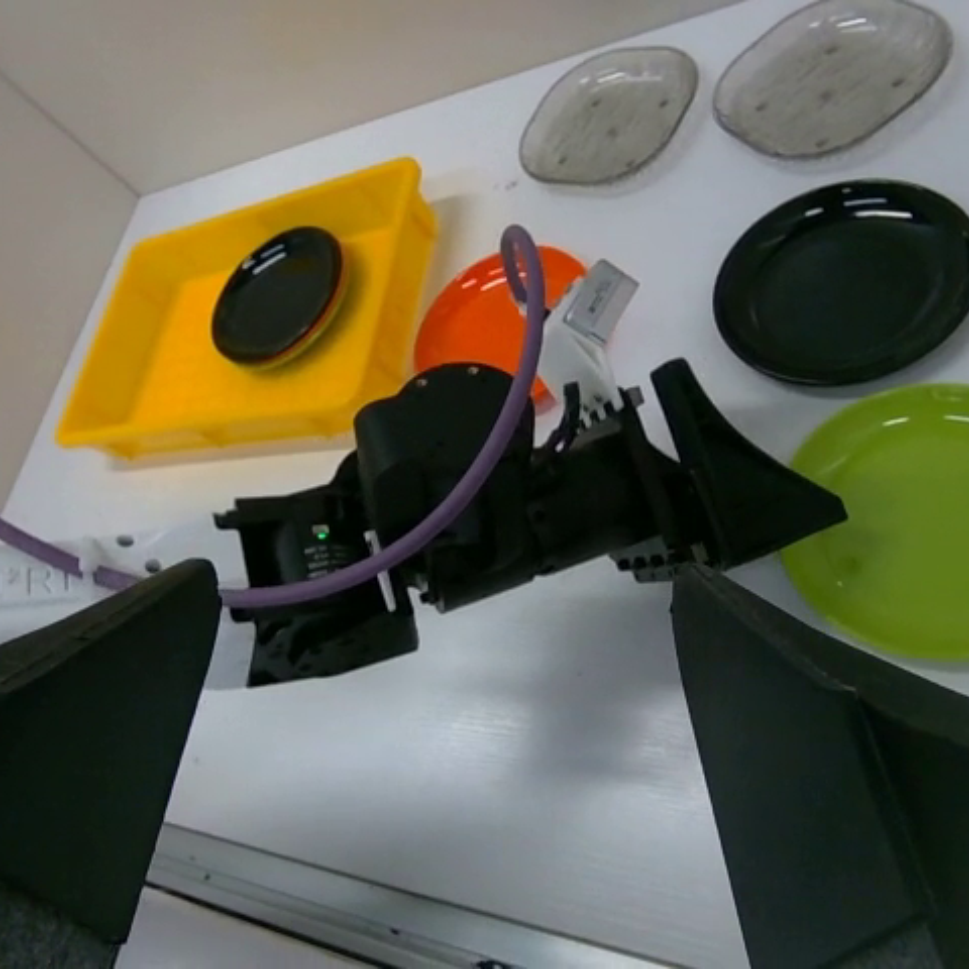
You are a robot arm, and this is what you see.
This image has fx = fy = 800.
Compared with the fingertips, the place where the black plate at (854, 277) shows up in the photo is higher.
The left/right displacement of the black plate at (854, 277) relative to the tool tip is 9.5 inches right.
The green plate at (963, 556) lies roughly 13.9 inches from the fingertips.
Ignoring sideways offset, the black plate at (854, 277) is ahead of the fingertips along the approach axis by 13.0 inches.
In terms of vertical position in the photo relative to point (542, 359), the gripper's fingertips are further down.
